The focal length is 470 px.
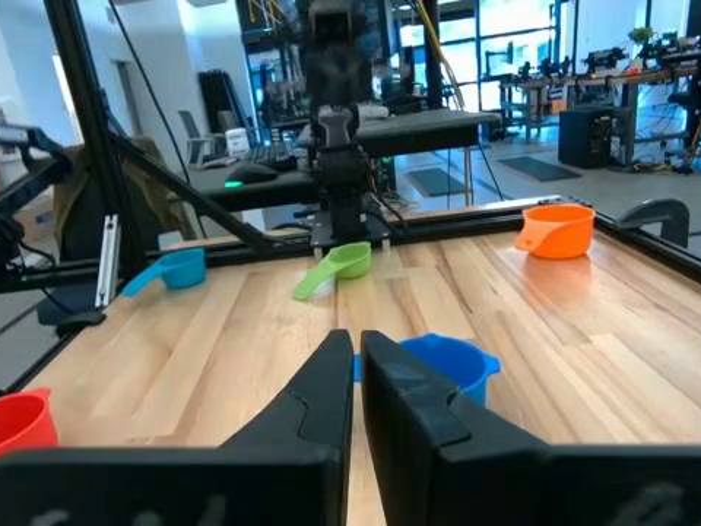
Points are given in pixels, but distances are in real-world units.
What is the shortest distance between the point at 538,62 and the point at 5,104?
5578 millimetres

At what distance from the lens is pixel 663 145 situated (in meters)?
4.786

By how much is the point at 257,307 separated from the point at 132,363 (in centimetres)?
16.4

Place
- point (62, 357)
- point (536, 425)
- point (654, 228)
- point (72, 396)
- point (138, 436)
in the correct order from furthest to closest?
point (654, 228)
point (62, 357)
point (72, 396)
point (138, 436)
point (536, 425)

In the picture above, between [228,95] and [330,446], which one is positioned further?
[228,95]

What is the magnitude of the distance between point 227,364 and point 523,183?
477.5cm

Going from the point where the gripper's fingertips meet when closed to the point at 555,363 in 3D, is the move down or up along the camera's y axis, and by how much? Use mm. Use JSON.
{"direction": "down", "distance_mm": 67}

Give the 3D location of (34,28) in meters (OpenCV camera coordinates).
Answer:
(-3.260, -2.419, 4.624)

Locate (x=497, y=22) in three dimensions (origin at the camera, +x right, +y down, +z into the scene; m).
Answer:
(1.501, -2.473, 4.996)

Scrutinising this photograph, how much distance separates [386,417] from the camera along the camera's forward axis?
81 mm

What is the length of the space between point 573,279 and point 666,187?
14.084ft

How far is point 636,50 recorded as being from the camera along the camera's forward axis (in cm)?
503.8

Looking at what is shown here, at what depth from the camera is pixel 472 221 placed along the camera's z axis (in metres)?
0.787

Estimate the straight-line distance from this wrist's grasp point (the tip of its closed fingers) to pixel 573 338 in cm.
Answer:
40.5

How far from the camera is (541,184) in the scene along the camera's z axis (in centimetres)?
465.7

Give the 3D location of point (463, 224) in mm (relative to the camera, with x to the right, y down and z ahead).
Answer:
(181, -62, 783)

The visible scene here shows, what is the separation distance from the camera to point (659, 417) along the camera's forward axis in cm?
34.7

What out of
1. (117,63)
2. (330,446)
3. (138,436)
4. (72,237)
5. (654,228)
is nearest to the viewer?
(330,446)

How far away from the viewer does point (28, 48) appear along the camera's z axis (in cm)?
460.7

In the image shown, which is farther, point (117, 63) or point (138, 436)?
point (117, 63)

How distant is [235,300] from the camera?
62.4cm

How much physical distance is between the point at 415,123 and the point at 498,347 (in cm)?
79.5

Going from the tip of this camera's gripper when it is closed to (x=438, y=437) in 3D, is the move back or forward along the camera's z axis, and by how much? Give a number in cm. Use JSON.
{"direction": "back", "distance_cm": 4.8}

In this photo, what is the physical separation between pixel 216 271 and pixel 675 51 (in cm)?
531.9

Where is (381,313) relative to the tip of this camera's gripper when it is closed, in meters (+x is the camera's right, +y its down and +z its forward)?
(0.033, 0.038, 0.436)

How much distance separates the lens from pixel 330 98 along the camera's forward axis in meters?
0.553

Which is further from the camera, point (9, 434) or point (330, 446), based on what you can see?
point (9, 434)
